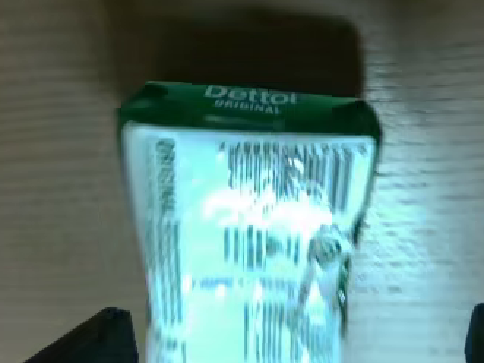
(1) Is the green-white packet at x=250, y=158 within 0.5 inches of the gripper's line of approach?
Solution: No.
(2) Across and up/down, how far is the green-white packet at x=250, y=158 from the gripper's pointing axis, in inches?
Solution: Left by 0.3 inches, up by 1.2 inches.
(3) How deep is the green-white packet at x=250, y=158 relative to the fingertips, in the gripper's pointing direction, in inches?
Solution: 0.6 inches.
